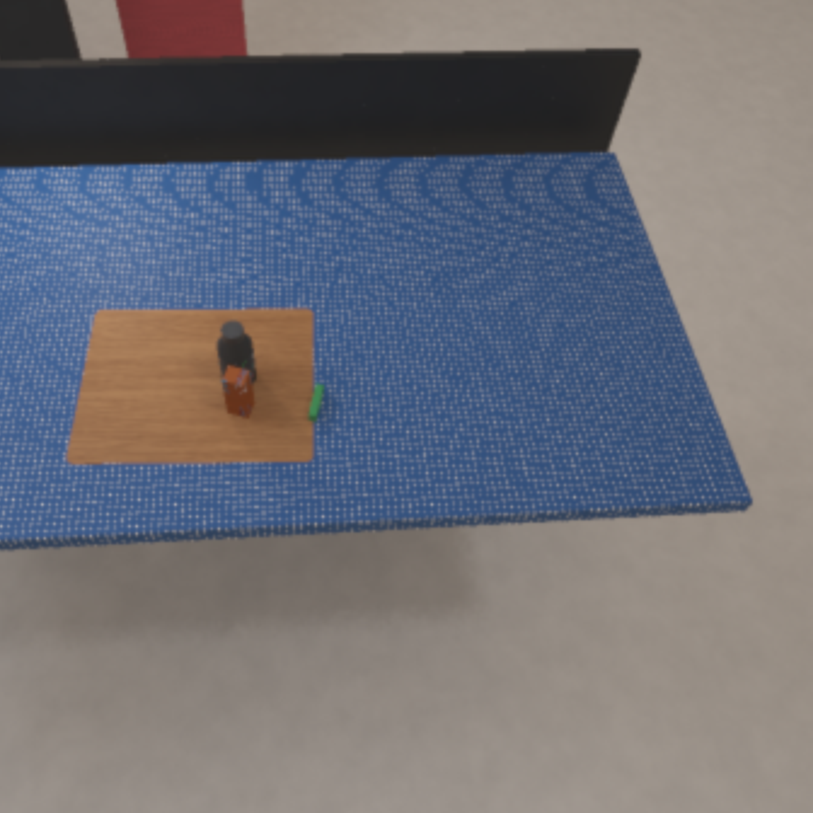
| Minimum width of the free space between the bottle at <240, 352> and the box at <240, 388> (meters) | 0.014 |
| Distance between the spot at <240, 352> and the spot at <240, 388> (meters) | 0.053 |
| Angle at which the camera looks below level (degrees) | 55 |
